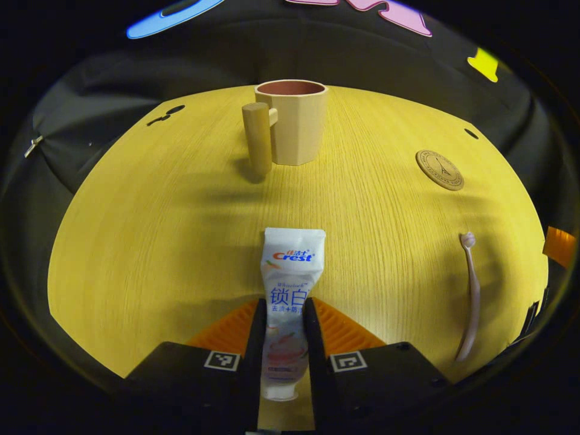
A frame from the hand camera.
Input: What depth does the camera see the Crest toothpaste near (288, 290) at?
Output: Its depth is about 13.1 cm.
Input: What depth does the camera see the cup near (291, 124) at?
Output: Its depth is about 16.7 cm.
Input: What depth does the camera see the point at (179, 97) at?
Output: Its depth is about 40.5 cm.
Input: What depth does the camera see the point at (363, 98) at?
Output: Its depth is about 34.8 cm.
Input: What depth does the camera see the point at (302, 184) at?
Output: Its depth is about 20.7 cm.
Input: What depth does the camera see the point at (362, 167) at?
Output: Its depth is about 22.2 cm.
